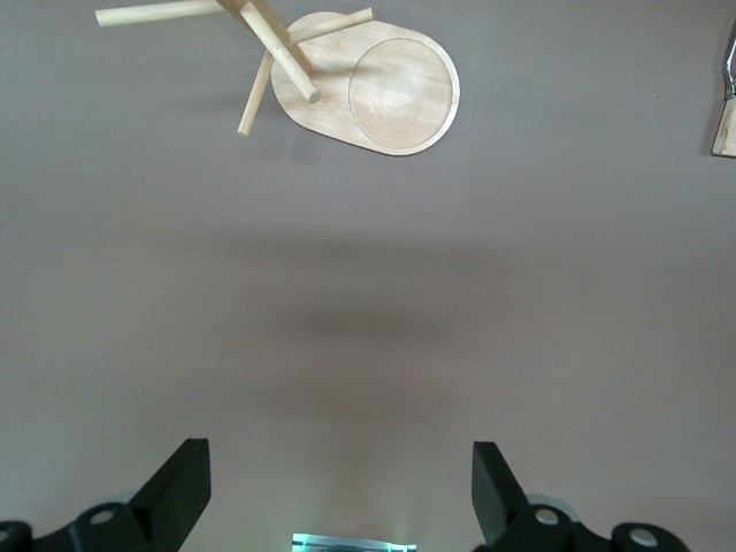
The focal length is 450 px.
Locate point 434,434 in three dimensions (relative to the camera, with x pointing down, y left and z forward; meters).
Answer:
(0.220, -0.090, 0.639)

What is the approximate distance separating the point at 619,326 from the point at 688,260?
0.12 metres

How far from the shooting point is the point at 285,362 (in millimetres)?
613

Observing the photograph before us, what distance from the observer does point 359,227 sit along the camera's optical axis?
0.56 meters

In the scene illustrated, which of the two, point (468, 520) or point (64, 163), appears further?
point (468, 520)

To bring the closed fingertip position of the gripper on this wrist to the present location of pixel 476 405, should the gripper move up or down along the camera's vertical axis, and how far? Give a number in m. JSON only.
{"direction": "down", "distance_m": 0.113}

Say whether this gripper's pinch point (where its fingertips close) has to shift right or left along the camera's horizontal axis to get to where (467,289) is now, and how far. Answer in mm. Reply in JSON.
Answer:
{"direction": "right", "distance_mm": 134}

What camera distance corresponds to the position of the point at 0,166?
0.54 m

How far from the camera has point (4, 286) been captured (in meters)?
0.59

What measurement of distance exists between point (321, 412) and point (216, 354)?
167 mm

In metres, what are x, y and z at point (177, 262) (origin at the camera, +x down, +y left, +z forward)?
(-0.024, 0.251, 0.575)

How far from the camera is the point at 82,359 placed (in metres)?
0.62

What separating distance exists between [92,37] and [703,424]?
93.2 cm

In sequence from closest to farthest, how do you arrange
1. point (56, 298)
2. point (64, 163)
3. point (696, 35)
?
point (696, 35)
point (64, 163)
point (56, 298)

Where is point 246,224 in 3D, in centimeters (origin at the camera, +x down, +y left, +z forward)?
(-7.1, 15.7, 56.0)

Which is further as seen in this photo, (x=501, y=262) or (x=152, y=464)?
(x=152, y=464)

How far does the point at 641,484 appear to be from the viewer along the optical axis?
657 mm

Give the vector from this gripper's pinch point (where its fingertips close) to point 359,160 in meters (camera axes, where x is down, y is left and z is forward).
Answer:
(-0.207, 0.004, 0.372)

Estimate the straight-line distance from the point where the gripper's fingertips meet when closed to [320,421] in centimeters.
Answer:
49.7

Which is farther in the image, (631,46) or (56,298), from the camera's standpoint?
(56,298)

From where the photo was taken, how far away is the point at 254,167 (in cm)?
54.0

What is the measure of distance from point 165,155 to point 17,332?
33.2 cm

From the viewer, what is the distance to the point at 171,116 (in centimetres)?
52.5

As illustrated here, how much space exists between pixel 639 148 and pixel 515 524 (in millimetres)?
553

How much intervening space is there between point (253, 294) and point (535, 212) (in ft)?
1.23

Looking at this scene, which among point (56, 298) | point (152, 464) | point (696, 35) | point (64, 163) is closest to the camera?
point (696, 35)

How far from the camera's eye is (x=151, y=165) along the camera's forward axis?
54.1 cm
